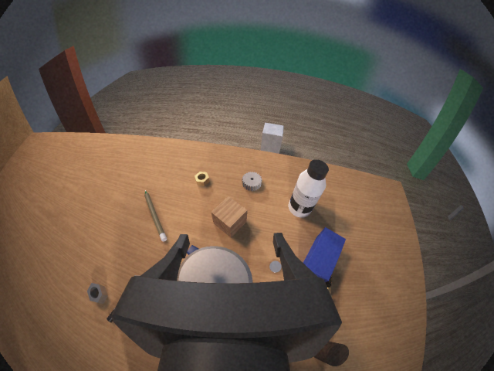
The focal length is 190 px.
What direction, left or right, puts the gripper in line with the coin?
right
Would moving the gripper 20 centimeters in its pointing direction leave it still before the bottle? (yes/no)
no
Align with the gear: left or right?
right
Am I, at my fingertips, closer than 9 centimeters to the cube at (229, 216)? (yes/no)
no
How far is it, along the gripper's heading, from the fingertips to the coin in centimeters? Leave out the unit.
8.3
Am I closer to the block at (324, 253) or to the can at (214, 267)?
can
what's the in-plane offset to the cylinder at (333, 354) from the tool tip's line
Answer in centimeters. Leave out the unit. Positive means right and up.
[11.6, -15.0]
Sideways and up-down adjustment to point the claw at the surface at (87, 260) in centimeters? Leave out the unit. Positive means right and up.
[-28.6, -12.7]
